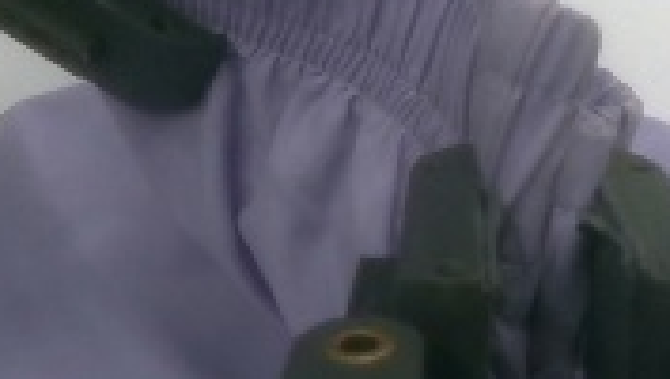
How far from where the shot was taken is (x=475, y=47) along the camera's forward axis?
106 millimetres

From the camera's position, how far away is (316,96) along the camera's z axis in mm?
128

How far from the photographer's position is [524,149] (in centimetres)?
9.6

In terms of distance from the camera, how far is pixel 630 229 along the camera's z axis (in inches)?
3.14

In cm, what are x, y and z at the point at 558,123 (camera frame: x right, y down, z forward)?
(2.7, -0.8, 9.5)

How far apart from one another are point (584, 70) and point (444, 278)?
0.04 m

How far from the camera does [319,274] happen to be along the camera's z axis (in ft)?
0.42

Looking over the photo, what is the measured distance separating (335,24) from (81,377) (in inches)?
4.79

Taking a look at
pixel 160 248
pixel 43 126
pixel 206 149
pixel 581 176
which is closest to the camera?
pixel 581 176

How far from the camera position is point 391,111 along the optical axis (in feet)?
0.39

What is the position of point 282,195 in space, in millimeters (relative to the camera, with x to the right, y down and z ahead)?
(-7, 1, 129)

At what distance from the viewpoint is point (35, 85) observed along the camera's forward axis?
299 mm

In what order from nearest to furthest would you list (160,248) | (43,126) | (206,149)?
(206,149) < (160,248) < (43,126)

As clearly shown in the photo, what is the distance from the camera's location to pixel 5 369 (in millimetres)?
209

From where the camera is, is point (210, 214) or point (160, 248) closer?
point (210, 214)

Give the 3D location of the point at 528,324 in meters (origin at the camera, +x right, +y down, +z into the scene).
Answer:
(0.023, 0.016, 0.095)

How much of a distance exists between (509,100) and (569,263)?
2.1cm

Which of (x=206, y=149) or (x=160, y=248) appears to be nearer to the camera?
(x=206, y=149)

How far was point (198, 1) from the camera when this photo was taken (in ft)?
0.44

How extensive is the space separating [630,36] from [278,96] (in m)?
0.20

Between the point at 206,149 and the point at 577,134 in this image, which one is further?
the point at 206,149
